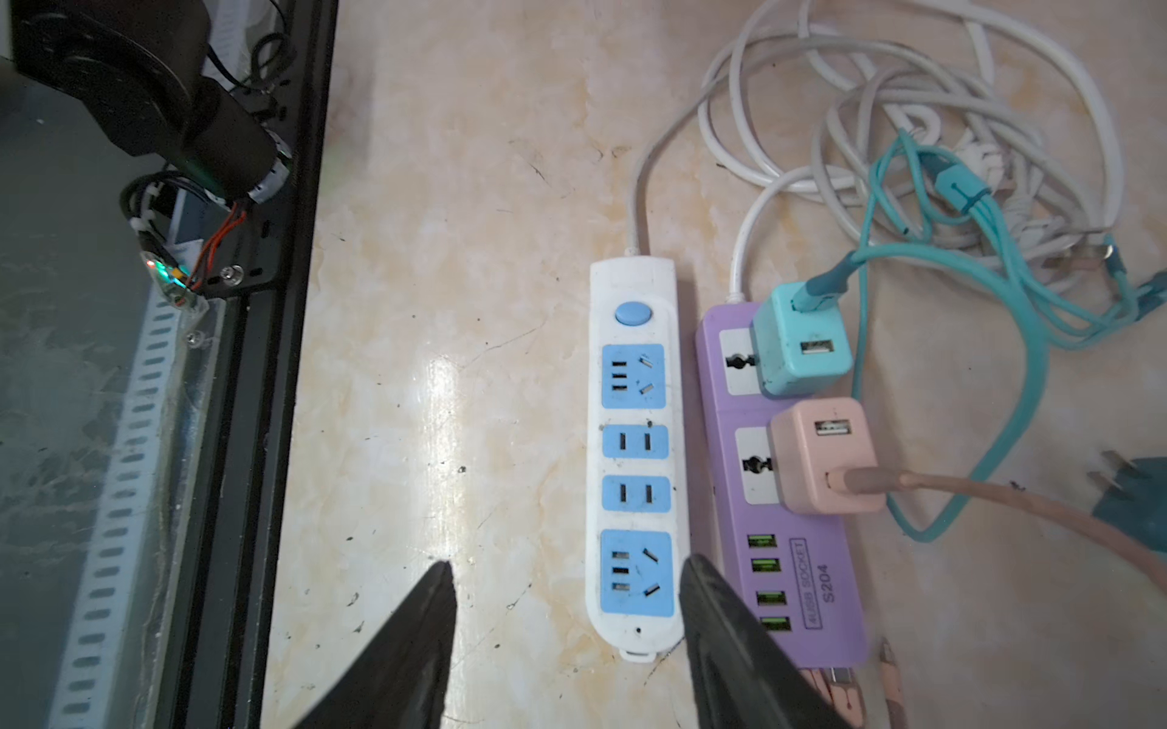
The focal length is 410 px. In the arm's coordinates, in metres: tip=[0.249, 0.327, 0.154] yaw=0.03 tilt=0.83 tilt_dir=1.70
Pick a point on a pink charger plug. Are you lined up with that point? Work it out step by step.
Pink charger plug: at (820, 436)
Going straight down, the gripper lands at: (588, 542)
Gap right in the picture ≈ 0.094 m
Gap up in the picture ≈ 0.038 m
Picture right, in the arm's axes = (cos(yaw), sin(yaw)) = (cos(0.03), sin(0.03)) = (1.000, 0.030)
Picture up, in the arm's axes = (-sin(yaw), cos(yaw)) = (-0.030, 1.000)
Move = gap right · picture right + gap up · picture up = 0.094 · (1.000, 0.030) + 0.038 · (-0.030, 1.000) = (0.093, 0.041) m
New position = tip + move = (0.249, 0.327) + (0.093, 0.041) = (0.342, 0.368) m
Length of the move = √(0.093² + 0.041²) = 0.102 m
Lined up (within 0.02 m)? 0.102 ≥ 0.02, so no
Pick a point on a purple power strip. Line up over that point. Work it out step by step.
Purple power strip: at (820, 633)
Going straight down, the gripper lands at: (588, 542)
Gap right in the picture ≈ 0.100 m
Gap up in the picture ≈ -0.033 m
Picture right, in the arm's axes = (cos(yaw), sin(yaw)) = (cos(0.03), sin(0.03)) = (1.000, 0.030)
Picture up, in the arm's axes = (-sin(yaw), cos(yaw)) = (-0.030, 1.000)
Move = gap right · picture right + gap up · picture up = 0.100 · (1.000, 0.030) + (-0.033) · (-0.030, 1.000) = (0.101, -0.030) m
New position = tip + move = (0.249, 0.327) + (0.101, -0.030) = (0.350, 0.297) m
Length of the move = √(0.101² + (-0.030)²) = 0.105 m
Lined up to begin with (within 0.02 m)? 0.105 ≥ 0.02, so no
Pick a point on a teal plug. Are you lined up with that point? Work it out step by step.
Teal plug: at (800, 340)
Going straight down, the gripper lands at: (588, 542)
Gap right in the picture ≈ 0.093 m
Gap up in the picture ≈ 0.075 m
Picture right, in the arm's axes = (cos(yaw), sin(yaw)) = (cos(0.03), sin(0.03)) = (1.000, 0.030)
Picture up, in the arm's axes = (-sin(yaw), cos(yaw)) = (-0.030, 1.000)
Move = gap right · picture right + gap up · picture up = 0.093 · (1.000, 0.030) + 0.075 · (-0.030, 1.000) = (0.091, 0.078) m
New position = tip + move = (0.249, 0.327) + (0.091, 0.078) = (0.340, 0.405) m
Length of the move = √(0.091² + 0.078²) = 0.120 m
Lined up (within 0.02 m)? 0.120 ≥ 0.02, so no
